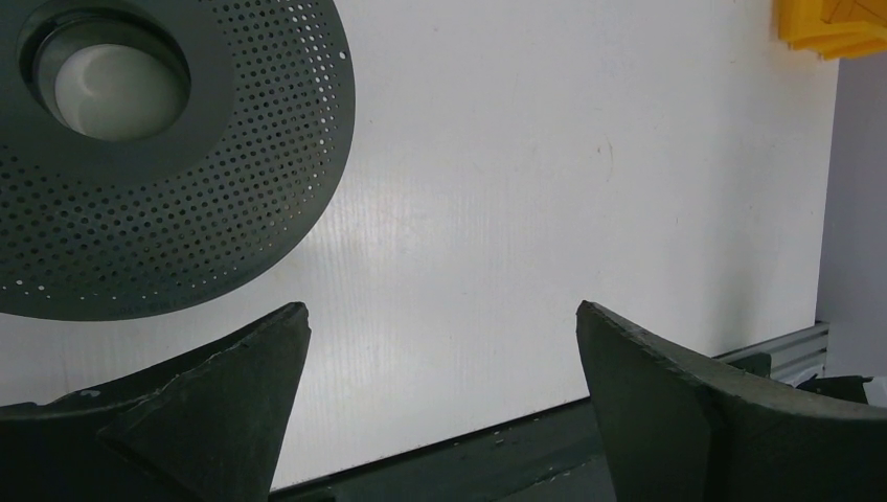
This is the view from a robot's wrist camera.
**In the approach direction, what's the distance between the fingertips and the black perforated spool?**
about 4.7 cm

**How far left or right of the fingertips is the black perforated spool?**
left: 12.4 cm

